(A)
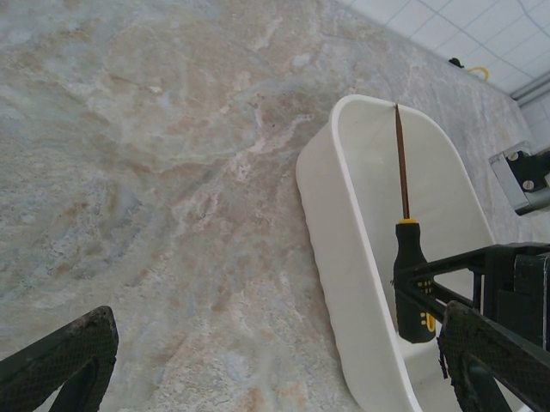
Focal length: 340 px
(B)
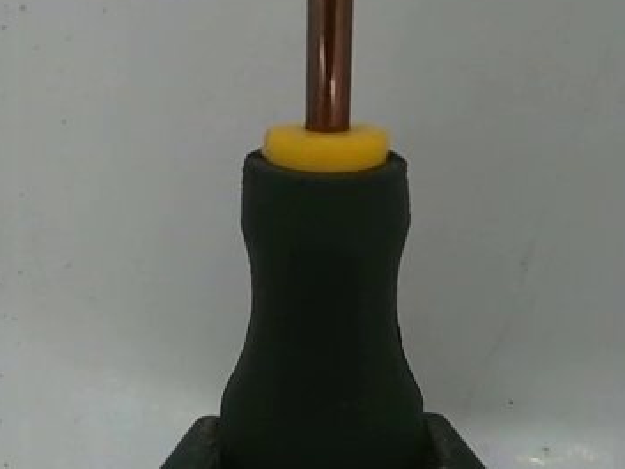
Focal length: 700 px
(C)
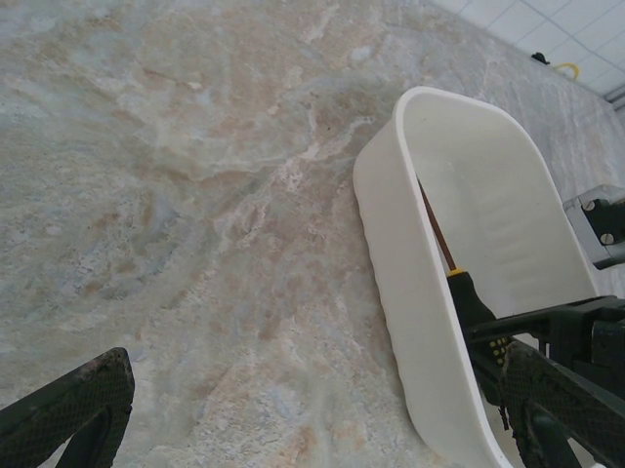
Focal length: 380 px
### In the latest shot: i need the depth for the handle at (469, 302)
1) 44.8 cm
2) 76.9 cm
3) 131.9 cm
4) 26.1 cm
4)

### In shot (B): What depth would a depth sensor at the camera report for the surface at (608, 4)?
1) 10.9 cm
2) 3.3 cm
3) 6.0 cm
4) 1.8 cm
1)

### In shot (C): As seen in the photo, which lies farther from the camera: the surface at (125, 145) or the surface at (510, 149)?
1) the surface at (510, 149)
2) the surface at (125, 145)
1)

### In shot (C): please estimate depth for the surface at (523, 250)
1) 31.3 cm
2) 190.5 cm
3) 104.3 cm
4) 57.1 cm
1)

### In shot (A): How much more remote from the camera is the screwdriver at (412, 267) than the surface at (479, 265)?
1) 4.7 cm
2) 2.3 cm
1)

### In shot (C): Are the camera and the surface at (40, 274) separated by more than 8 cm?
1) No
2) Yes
2)

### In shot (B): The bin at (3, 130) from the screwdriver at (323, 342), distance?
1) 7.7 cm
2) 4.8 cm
1)

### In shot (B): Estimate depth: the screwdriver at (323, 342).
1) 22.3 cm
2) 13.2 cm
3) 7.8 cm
3)

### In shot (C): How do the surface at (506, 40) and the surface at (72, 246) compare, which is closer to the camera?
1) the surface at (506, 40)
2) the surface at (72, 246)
2)

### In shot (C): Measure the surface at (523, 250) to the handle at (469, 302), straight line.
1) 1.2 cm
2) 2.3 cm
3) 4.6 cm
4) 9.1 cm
4)

